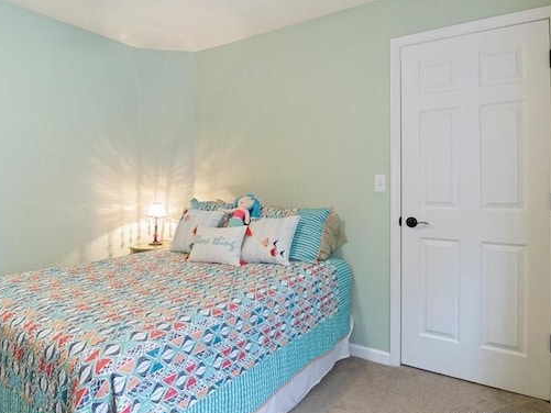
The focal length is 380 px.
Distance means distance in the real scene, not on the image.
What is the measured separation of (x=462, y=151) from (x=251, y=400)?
1796 mm

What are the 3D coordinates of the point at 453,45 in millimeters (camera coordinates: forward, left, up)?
(2316, -1052, 957)

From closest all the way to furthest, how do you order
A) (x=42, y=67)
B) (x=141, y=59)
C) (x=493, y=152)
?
(x=493, y=152), (x=42, y=67), (x=141, y=59)

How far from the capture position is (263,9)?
262 centimetres

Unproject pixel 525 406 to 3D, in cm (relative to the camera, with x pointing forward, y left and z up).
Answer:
(206, -127, -103)

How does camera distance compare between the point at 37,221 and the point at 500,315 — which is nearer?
the point at 500,315

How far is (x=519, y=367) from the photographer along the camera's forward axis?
2.19 meters

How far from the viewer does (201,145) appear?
11.1 feet

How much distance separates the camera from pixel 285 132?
2.93m

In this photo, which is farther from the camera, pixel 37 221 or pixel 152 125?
pixel 152 125

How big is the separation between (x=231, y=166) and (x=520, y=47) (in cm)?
208

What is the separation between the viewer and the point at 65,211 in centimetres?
280

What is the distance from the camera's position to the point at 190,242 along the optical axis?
2558mm

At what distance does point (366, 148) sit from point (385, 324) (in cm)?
117

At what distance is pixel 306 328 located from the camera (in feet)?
6.62

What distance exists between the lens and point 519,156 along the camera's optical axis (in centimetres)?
216

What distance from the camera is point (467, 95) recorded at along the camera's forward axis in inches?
89.7

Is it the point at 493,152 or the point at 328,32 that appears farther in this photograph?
the point at 328,32

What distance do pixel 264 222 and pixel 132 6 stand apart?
5.73ft

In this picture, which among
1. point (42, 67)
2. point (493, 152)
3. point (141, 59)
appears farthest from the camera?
point (141, 59)

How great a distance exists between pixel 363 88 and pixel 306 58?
0.52m

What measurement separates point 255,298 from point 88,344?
0.75 m

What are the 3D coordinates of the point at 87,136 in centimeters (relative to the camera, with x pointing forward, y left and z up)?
(294, 151, 56)
